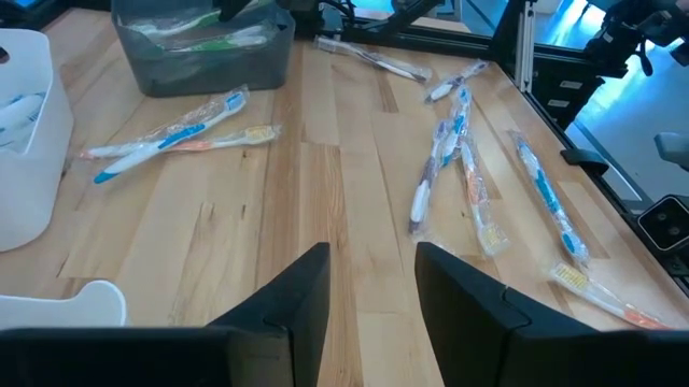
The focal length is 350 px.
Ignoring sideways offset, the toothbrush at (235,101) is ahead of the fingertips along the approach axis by 12.3 inches.
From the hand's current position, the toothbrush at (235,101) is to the left.
